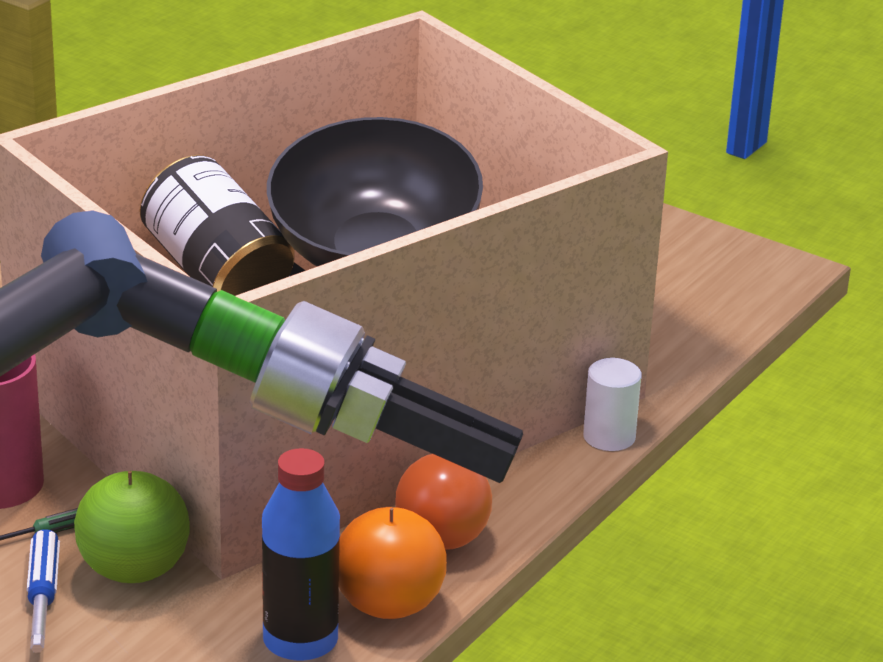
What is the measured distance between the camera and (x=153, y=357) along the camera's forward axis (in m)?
1.655

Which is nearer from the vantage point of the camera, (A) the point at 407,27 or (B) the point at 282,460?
(B) the point at 282,460

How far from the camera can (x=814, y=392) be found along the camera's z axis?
3271 millimetres

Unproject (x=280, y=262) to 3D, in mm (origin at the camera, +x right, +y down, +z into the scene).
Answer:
(-121, -52, 1793)

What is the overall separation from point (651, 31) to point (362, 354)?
2897mm

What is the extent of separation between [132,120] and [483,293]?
31.4 cm

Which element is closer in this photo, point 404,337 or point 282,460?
point 282,460

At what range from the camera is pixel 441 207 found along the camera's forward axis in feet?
6.024

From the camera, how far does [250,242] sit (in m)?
1.762

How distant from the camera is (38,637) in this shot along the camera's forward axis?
5.239 feet

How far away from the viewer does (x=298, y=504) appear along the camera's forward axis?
155.0 cm

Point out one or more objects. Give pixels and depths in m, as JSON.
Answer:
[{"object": "cylinder", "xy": [611, 404], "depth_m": 1.803}, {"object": "ball", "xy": [447, 499], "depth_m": 1.673}]

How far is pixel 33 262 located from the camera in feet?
5.796

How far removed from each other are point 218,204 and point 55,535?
279 millimetres

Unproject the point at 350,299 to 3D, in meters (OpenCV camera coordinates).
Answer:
(-0.062, -0.021, 1.634)

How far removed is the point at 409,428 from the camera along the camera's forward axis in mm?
1397

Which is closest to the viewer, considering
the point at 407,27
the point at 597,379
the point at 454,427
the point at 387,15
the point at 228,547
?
the point at 454,427

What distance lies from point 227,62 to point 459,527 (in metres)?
2.503
